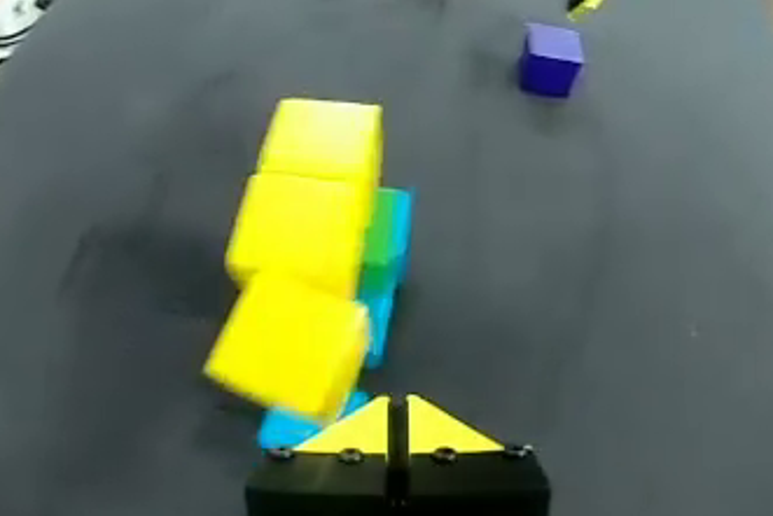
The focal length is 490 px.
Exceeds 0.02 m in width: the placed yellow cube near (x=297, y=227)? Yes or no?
yes
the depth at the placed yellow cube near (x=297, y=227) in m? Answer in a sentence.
By my estimate, the placed yellow cube near (x=297, y=227) is 0.136 m from the camera.
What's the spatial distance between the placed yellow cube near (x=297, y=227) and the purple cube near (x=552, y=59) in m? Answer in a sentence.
The 3D distance between the placed yellow cube near (x=297, y=227) and the purple cube near (x=552, y=59) comes to 0.194 m.
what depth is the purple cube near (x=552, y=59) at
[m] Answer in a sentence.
The camera sees the purple cube near (x=552, y=59) at a depth of 0.260 m.
